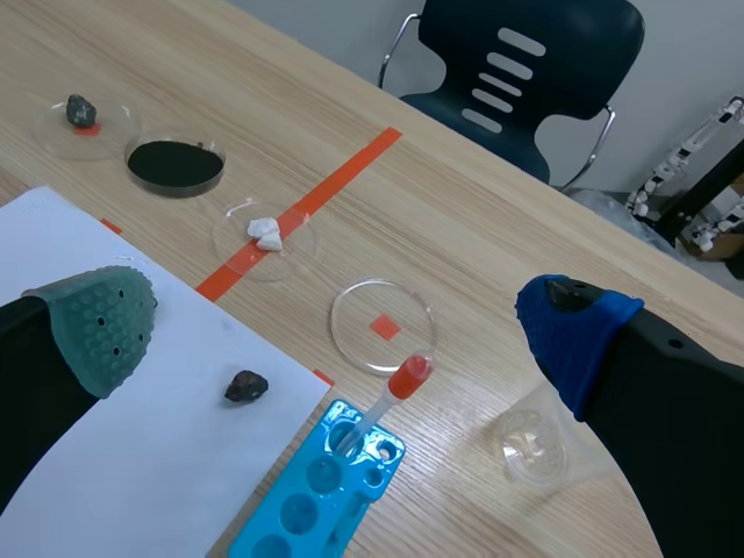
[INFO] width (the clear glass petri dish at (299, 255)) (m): 0.091
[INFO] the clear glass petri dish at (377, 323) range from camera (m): 0.386
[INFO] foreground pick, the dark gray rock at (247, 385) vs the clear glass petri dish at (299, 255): dark gray rock
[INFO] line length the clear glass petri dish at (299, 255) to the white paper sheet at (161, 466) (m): 0.198
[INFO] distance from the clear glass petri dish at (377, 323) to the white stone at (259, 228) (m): 0.131
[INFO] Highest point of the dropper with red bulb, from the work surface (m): 0.156
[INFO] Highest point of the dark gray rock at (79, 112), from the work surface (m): 0.021
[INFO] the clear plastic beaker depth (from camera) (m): 0.303
